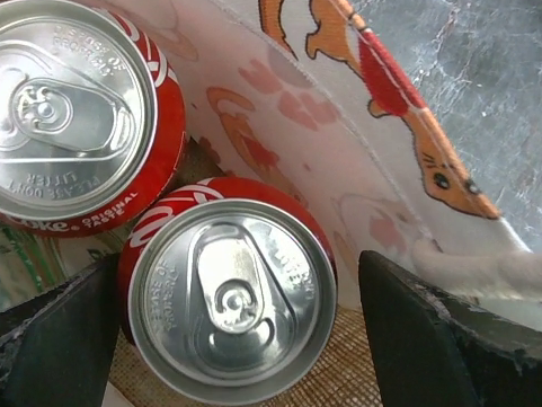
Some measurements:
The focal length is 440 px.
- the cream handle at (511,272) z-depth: 8.0 centimetres
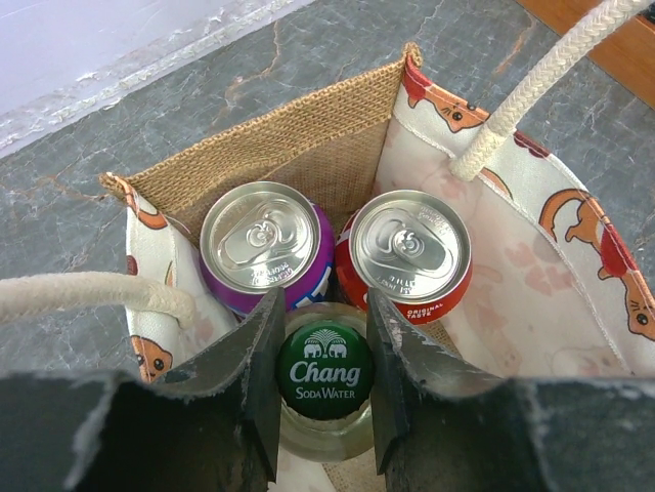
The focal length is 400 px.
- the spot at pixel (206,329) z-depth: 17.2 centimetres
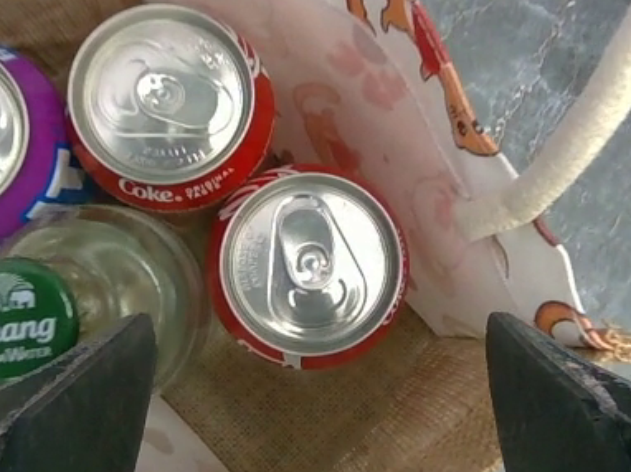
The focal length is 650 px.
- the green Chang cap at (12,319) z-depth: 13.2 centimetres
